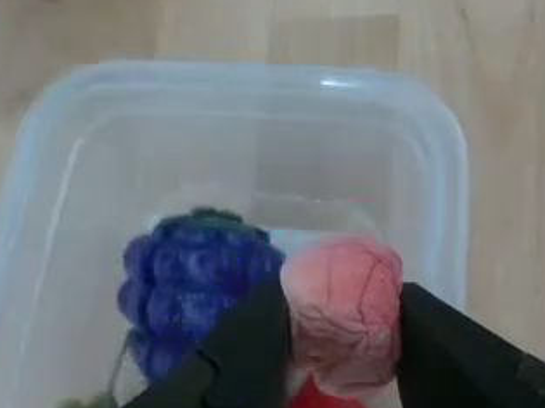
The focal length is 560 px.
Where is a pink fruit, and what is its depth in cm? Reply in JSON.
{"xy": [343, 310], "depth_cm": 9.4}
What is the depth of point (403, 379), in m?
0.096
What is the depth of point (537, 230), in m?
0.176
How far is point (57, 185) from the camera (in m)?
0.162
